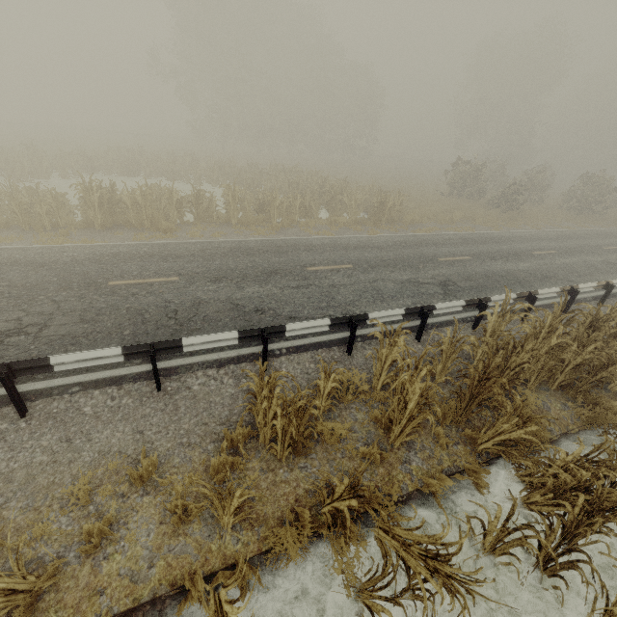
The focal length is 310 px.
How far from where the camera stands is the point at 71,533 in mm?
3744

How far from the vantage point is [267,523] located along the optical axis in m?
4.11

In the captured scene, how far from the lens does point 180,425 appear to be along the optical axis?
517 centimetres

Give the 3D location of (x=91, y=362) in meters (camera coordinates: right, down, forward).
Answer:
(-3.72, 0.92, 5.28)

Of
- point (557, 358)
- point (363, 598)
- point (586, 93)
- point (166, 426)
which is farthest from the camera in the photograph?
point (586, 93)

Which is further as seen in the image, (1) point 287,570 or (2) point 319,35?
(2) point 319,35

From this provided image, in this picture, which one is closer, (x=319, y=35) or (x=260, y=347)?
(x=260, y=347)

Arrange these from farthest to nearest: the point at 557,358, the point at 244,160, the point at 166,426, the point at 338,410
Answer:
the point at 244,160, the point at 557,358, the point at 338,410, the point at 166,426

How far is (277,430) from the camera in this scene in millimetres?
4332

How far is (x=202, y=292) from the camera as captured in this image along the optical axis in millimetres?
8508

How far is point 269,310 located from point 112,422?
4.16 metres

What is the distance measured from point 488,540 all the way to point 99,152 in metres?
31.5

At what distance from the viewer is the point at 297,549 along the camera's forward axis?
371cm

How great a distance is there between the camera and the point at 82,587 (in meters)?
3.39

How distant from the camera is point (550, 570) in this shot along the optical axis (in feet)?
13.0

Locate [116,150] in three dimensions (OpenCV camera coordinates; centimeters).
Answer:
(-1565, -1283, 2511)

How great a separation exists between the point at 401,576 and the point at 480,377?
3.15 meters

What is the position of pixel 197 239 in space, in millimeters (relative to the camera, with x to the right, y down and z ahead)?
(-4613, -2856, 12781)

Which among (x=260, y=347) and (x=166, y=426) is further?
(x=260, y=347)

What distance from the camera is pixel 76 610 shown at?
3271mm
